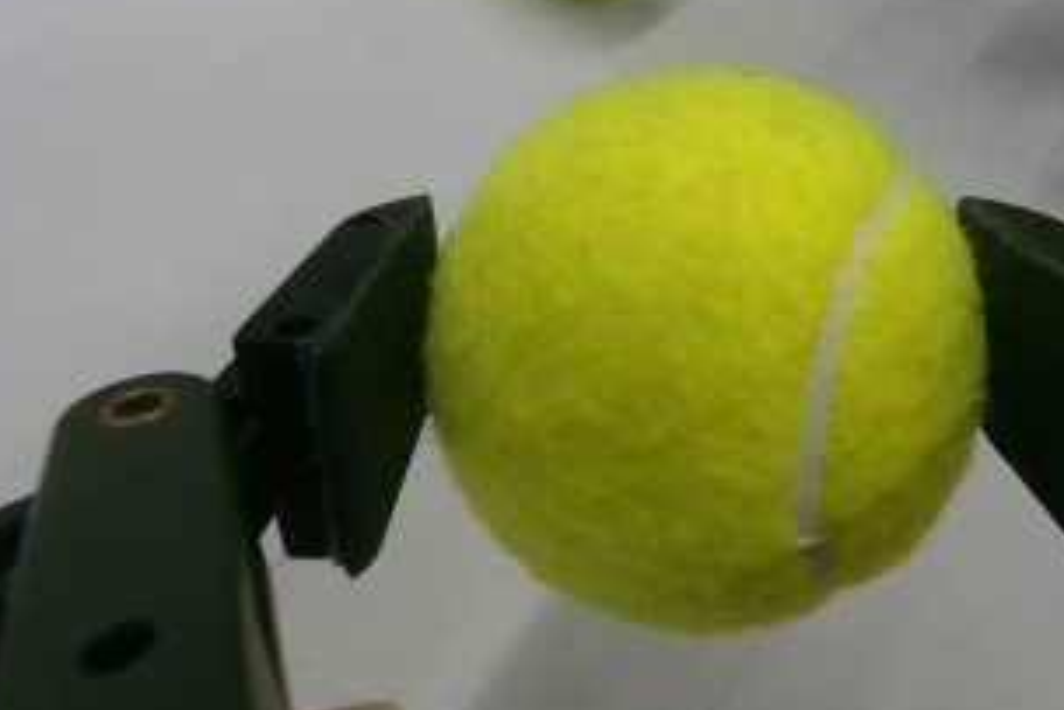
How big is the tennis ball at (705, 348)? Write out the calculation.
True span ≈ 6.7 cm
Edge pixels: (705, 68), (705, 631)
Apparent span = 631 - 68 = 563 px
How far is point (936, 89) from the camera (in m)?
0.310
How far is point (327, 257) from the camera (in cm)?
9.0
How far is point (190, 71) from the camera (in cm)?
24.7
